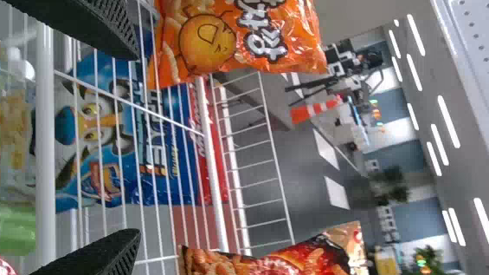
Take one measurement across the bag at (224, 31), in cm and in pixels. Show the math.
Actual span: about 22.1 cm
Edge pixels: (156, 38), (318, 23)
Span in the image = sqrt((318 - 156)^2 + (38 - 23)^2) = 163 px
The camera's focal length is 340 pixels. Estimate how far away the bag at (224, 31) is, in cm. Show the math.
Distance from the camera = focal length * actual span / span in the image = 340 * 22.1 / 163 = 46.1 cm
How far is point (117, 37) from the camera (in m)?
0.13
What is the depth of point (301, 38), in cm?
44.9
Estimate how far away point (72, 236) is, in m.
0.55
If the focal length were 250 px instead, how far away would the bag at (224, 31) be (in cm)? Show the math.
Distance from the camera = focal length * actual span / span in the image = 250 * 22.1 / 163 = 33.9 cm
